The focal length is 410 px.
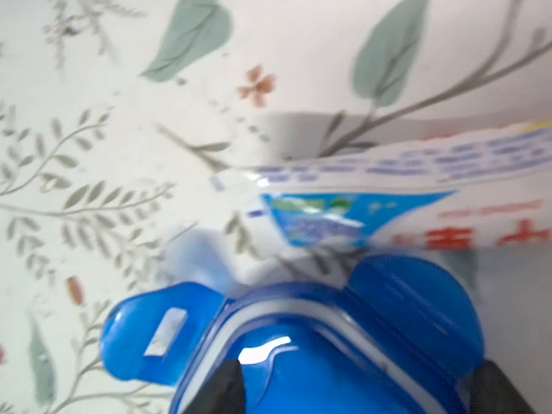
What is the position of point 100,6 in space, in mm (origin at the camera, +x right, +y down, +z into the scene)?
(-54, -60, 137)

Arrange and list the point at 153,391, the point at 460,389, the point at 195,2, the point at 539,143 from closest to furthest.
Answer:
the point at 539,143 → the point at 460,389 → the point at 195,2 → the point at 153,391

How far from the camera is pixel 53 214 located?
0.160 m

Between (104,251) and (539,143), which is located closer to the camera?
(539,143)

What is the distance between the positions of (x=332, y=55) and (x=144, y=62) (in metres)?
0.062

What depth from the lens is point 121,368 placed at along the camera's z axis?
0.145 meters

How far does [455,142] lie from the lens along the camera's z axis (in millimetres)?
84

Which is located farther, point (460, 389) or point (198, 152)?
point (198, 152)

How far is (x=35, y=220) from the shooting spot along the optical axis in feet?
0.539

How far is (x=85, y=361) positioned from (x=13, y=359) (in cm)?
3.5

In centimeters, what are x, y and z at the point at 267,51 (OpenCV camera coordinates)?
(-0.2, -4.0, 11.1)

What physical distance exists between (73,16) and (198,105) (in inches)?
2.20

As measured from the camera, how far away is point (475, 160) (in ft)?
0.262

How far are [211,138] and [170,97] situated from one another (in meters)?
0.019

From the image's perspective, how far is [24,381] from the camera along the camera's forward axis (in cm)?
17.9

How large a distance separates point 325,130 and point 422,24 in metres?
0.035

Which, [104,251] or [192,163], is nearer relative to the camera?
[192,163]

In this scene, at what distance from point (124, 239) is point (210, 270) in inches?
1.31

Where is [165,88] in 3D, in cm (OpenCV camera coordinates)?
(-3.2, -3.4, 13.0)

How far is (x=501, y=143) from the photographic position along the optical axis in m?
0.078

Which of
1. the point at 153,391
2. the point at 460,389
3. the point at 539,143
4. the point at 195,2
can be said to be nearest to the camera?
the point at 539,143

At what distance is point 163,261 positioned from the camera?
0.139 meters

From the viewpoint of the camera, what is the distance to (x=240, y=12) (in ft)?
0.372
